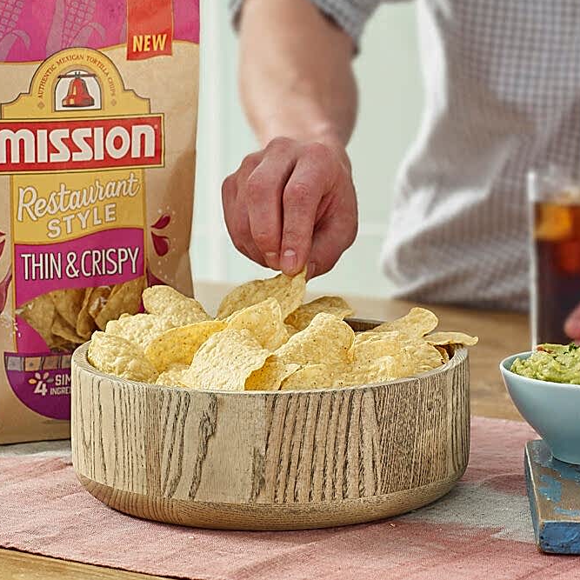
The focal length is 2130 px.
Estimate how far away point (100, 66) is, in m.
1.480
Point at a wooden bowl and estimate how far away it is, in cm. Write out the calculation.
Pixel: (270, 449)
Edges: (74, 452), (468, 445)
Apparent span = √((468 − 74)² + (452 − 445)²) = 394 px
Real span ≈ 23.9 cm
Distance from the camera = focal length × real span ÷ apparent span = 2130 × 23.9 ÷ 394 = 129.2 cm
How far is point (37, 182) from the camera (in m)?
1.467
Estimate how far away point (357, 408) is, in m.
1.282
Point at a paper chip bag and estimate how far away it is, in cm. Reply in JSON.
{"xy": [44, 181], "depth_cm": 146.9}
